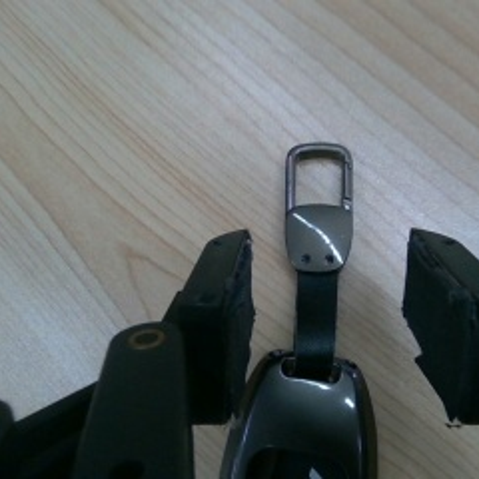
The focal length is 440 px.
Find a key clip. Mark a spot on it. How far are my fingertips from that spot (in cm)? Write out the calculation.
Where the fingertips would meet: pixel (326, 264), depth: about 11.2 cm
Key clip: pixel (318, 224), depth: about 13.1 cm
Ahead = object depth - fingertip depth = 13.1 - 11.2 = 1.9 cm
Right of the fingertips: about -0.1 cm
Down from the fingertips: about -1.1 cm
Straight-line distance = sqrt(ahead^2 + right^2 + down^2) = sqrt(1.9^2 + (-0.1)^2 + (-1.1)^2) = 2.2 cm
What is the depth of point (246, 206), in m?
0.143
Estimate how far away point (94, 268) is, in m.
0.142
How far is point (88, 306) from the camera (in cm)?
14.0
